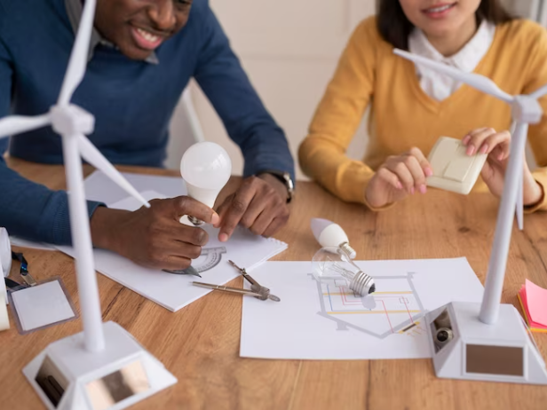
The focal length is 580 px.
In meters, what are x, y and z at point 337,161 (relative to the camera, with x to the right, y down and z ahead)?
(0.14, -0.10, 1.30)

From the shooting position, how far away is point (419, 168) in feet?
3.41

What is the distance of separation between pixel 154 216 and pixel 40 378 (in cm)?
32

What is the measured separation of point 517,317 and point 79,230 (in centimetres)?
55

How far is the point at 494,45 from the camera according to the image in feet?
4.64

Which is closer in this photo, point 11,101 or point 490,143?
point 490,143

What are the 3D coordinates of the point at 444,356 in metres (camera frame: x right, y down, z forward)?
(0.21, 0.19, 0.71)

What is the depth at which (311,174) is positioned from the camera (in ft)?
4.43

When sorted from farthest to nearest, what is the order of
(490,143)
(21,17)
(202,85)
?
1. (202,85)
2. (21,17)
3. (490,143)

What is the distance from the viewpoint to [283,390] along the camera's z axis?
68 cm

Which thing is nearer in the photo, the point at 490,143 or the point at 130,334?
the point at 130,334

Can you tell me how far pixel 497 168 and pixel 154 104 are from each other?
0.88 m

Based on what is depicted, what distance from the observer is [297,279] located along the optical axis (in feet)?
3.01

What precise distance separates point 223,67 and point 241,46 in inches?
56.4

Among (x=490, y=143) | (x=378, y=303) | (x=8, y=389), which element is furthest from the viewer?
(x=490, y=143)

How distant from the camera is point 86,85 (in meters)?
1.40

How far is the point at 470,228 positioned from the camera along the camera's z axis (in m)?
1.09

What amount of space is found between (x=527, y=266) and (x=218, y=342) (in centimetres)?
53

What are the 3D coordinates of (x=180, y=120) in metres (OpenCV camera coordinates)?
(-0.28, -0.26, 1.78)

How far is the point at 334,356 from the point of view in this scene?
0.74 metres

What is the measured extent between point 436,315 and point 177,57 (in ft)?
3.27

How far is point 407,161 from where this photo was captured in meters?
1.05

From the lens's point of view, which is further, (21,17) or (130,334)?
(21,17)
